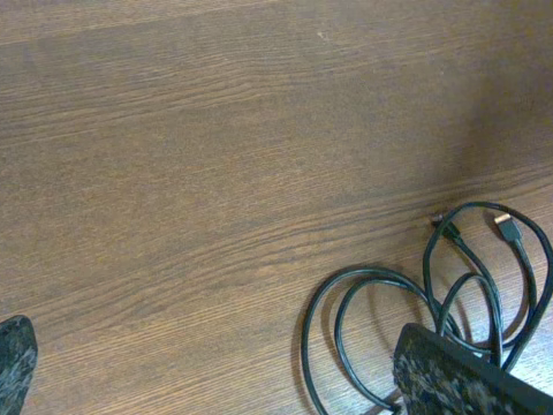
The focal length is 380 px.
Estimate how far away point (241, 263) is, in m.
0.324
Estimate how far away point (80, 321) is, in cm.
29.4
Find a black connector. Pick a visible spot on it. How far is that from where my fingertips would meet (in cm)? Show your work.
Where the fingertips would meet: at (219, 340), depth ≈ 9.5 cm
Black connector: at (505, 223), depth ≈ 36.7 cm
Forward = object depth - fingertip depth = 36.7 - 9.5 = 27.2 cm
Right of the fingertips ≈ 28.0 cm
Down from the fingertips ≈ -1.9 cm
Straight-line distance = sqrt(forward^2 + right^2 + down^2) = sqrt(27.2^2 + 28.0^2 + (-1.9)^2) = 39.1 cm
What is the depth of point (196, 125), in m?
0.354
